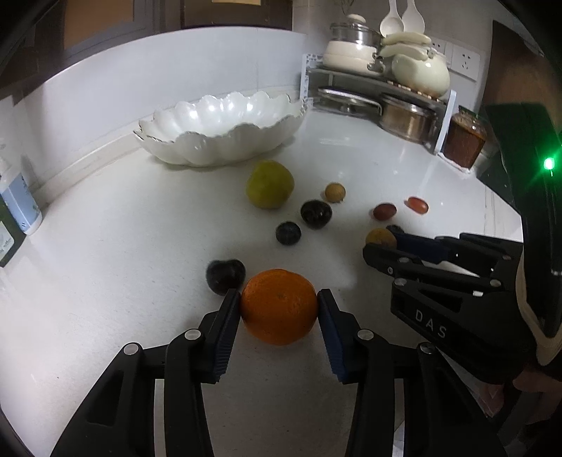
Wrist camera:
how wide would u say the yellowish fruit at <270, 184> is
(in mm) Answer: 43 mm
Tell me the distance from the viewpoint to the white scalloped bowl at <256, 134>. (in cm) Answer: 23.2 cm
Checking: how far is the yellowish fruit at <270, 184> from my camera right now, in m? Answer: 0.196 m
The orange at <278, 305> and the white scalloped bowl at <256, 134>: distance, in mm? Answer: 203 mm
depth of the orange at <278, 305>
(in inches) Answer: 4.0 in
